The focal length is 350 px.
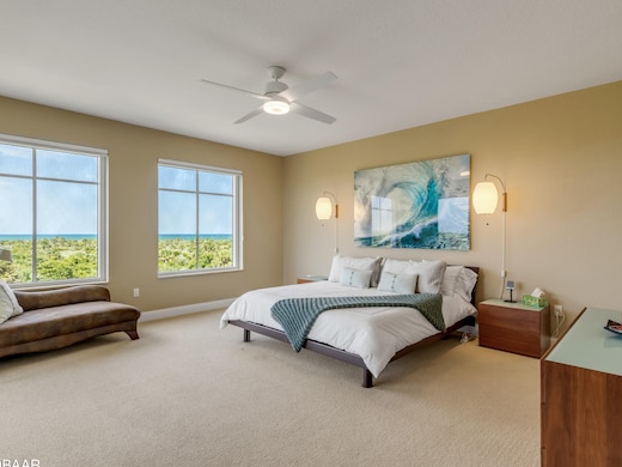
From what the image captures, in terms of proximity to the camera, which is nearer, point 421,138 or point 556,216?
point 556,216

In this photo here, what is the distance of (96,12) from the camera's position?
2.55m

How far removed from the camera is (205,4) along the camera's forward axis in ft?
7.94

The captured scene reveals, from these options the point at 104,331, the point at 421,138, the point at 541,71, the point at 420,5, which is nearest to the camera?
the point at 420,5

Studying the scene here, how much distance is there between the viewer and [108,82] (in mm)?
3723

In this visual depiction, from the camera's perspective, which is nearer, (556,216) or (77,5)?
(77,5)

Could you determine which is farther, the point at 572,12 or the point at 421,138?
the point at 421,138

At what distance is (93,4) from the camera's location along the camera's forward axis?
246cm

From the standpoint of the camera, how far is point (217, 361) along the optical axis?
3682 millimetres

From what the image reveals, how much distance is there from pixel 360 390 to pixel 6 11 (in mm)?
3828

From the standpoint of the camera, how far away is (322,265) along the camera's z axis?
21.0 feet

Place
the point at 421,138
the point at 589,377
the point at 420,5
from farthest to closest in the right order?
1. the point at 421,138
2. the point at 420,5
3. the point at 589,377

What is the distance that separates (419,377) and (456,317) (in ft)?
3.74

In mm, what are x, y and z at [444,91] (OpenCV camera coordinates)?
(1446, -1531, 3768)

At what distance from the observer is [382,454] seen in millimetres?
2098

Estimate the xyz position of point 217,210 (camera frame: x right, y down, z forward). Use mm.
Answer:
(-1639, -409, 6319)

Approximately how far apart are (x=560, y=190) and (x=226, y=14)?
3739mm

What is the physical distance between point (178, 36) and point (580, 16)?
116 inches

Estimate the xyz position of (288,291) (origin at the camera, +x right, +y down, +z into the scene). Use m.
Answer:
(-0.27, 0.72, 4.40)

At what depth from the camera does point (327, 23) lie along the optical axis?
2589mm

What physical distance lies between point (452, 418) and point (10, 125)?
5.49 metres

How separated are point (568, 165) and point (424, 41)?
228cm

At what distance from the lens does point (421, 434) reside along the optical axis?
229 cm
